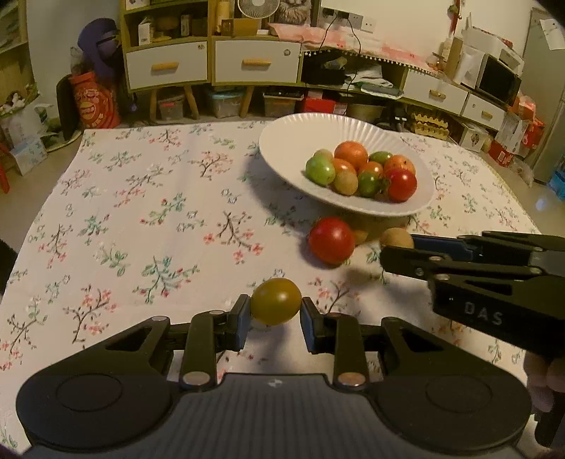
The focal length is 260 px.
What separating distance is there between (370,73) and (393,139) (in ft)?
3.300

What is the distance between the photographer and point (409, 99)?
1.065 meters

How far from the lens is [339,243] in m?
0.206

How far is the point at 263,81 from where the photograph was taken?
0.981 meters

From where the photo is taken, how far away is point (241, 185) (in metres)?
0.279

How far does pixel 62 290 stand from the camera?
177 millimetres

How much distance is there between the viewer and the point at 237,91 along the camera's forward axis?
1.038 metres

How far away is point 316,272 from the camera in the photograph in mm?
218

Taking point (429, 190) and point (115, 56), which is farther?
point (115, 56)

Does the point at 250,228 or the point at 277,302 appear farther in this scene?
the point at 250,228

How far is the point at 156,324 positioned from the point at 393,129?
1419 mm

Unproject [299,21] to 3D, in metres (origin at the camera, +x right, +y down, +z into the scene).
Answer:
(0.122, -1.091, 0.950)

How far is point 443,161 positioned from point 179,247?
16.97 inches

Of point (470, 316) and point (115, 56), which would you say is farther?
point (115, 56)

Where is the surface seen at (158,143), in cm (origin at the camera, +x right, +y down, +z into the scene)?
(-16.6, -14.1, 33.1)

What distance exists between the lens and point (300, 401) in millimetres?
53

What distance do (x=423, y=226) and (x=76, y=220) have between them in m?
0.390
